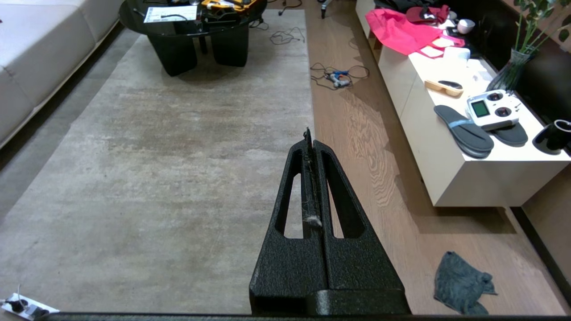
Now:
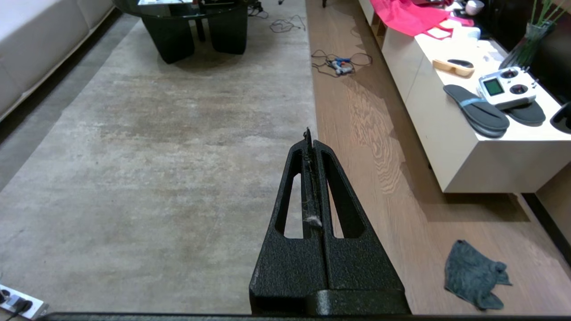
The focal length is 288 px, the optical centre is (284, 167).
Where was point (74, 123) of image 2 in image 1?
[82, 136]
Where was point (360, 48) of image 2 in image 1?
[358, 61]
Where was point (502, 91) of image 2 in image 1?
[488, 113]
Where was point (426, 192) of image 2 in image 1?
[419, 205]
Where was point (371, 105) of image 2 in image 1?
[367, 118]
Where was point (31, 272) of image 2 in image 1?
[46, 282]
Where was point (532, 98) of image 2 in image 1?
[516, 120]
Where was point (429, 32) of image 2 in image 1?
[422, 50]
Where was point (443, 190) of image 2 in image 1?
[434, 203]
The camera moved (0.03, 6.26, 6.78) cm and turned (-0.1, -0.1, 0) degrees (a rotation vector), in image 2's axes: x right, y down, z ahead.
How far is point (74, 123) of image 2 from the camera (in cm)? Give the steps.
In image 1: (82, 136)
Lens distortion: small
Corrected for the turn = (82, 136) rotated by (0.1, 0.1, 0) degrees = (83, 136)
Disparity in y = 136 - 123 = 13 px
Pixels from centre = 136 - 167 = -31 px
Depth = (focal length × move down - pixels from centre × move ahead) / disparity = (288 × 6.26 - (-31) × 6.78) / 13 = (1802.88 - (-210.18)) / 13 = 2013.06 / 13 = 154.9 cm
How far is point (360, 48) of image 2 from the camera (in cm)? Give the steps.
In image 1: (358, 61)
Lens distortion: small
Corrected for the turn = (358, 61) rotated by (0.1, 0.1, 0) degrees = (359, 60)
Disparity in y = 60 - 48 = 12 px
Pixels from centre = 60 - 167 = -107 px
Depth = (focal length × move down - pixels from centre × move ahead) / disparity = (288 × 6.26 - (-107) × 6.78) / 12 = (1802.88 - (-725.46)) / 12 = 2528.34 / 12 = 210.7 cm
